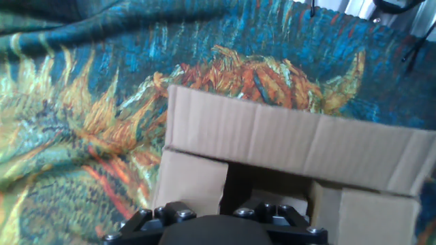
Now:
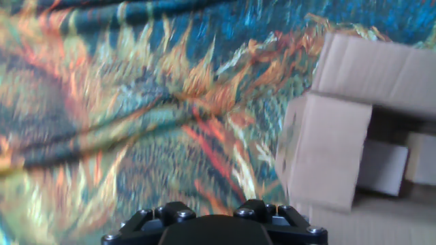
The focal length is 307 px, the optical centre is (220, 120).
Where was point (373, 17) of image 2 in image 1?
[286, 49]
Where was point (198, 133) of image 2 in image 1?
[101, 173]
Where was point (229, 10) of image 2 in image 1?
[132, 40]
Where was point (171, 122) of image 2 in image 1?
[67, 162]
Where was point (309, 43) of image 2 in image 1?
[217, 77]
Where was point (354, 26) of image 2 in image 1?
[265, 59]
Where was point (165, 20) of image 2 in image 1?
[65, 50]
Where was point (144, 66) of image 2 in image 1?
[45, 100]
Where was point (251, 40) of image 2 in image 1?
[156, 73]
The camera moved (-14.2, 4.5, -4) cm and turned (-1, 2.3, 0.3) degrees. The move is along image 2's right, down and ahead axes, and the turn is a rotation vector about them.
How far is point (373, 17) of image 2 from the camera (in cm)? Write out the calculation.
Same point in image 1: (286, 49)
Lens distortion: small
With the camera's turn undone = (286, 49) rotated by (1, -2.3, -0.3) degrees = (273, 44)
Parallax in x = 273 − 373 = -100 px
Pixels from centre = 273 − 220 = 53 px
Depth = (focal length × move right − pixels from centre × move ahead) ÷ parallax = (307 × (-14.2) − 53 × (-4)) ÷ (-100) = (-4359.4 − (-212)) ÷ (-100) = -4147.4 ÷ (-100) = 41.5 cm
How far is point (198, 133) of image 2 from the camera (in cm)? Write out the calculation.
Same point in image 1: (101, 173)
Lens distortion: small
With the camera's turn undone = (101, 173) rotated by (1, -2.3, -0.3) degrees = (87, 169)
Parallax in x = 87 − 198 = -111 px
Pixels from centre = 87 − 220 = -133 px
Depth = (focal length × move right − pixels from centre × move ahead) ÷ parallax = (307 × (-14.2) − (-133) × (-4)) ÷ (-111) = (-4359.4 − 532) ÷ (-111) = -4891.4 ÷ (-111) = 44.1 cm
